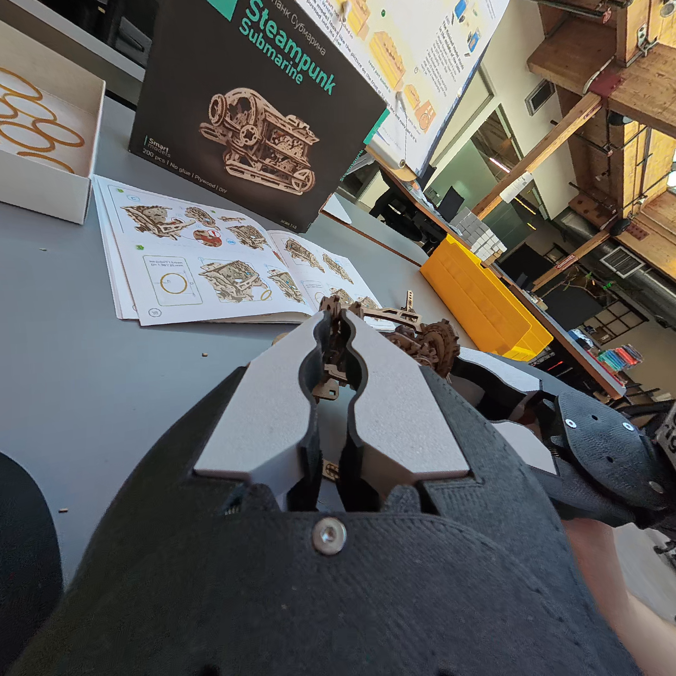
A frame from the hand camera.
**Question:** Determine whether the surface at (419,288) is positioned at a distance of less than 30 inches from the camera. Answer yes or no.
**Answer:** Yes.

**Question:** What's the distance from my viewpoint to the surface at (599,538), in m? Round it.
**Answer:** 0.17 meters.

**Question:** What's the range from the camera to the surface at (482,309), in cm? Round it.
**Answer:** 58 centimeters.

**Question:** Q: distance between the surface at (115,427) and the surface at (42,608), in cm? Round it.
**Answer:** 6 centimeters.

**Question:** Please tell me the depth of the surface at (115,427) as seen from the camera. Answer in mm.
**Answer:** 125 millimeters.

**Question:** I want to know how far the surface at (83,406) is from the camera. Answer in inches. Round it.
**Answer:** 5 inches.

